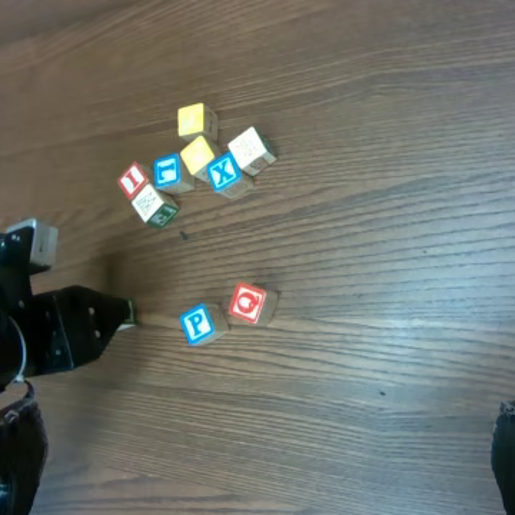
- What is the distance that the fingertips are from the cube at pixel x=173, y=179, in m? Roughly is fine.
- 0.39m.
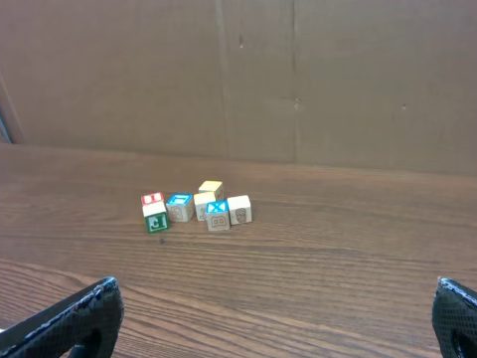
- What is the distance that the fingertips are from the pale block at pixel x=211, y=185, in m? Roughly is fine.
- 0.43m.
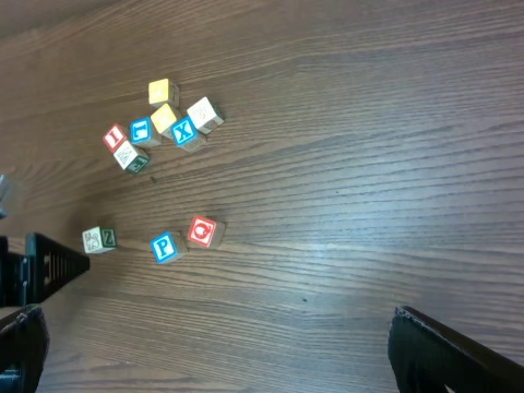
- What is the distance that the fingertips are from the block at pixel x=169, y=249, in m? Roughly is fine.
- 0.33m.
